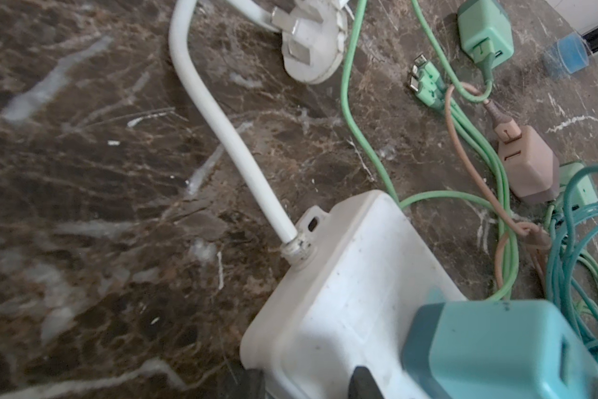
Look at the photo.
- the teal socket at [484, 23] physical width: 0.057 metres
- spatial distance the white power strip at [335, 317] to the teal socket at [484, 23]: 0.257 metres
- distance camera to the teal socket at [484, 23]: 0.248 metres
